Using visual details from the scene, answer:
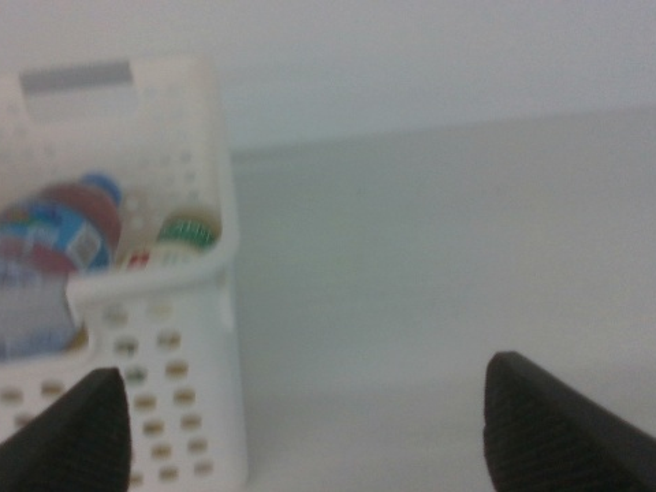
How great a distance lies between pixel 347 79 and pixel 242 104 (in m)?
0.11

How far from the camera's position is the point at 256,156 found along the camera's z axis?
2.124 feet

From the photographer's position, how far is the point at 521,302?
0.41m

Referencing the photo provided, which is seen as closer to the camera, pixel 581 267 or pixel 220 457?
pixel 220 457

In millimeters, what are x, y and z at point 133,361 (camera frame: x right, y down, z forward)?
(-70, 42, 219)

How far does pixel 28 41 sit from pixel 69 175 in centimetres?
21.2

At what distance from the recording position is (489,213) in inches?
20.14

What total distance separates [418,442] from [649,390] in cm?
12.6

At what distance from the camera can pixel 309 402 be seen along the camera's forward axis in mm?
347

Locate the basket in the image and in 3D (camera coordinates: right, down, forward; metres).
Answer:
(189, 178), at (-0.104, -0.051, 0.458)

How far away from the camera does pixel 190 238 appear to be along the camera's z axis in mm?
372

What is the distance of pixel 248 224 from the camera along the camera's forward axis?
1.721 feet

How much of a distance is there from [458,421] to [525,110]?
423mm

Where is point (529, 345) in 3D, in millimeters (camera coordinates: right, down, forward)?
(118, 58, 374)

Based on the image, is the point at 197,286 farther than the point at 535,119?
No

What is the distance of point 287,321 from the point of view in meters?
0.41

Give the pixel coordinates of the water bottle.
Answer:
(33,245)

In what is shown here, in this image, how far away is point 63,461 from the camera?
8.6cm

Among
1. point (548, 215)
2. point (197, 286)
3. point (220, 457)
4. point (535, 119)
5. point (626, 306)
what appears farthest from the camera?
point (535, 119)
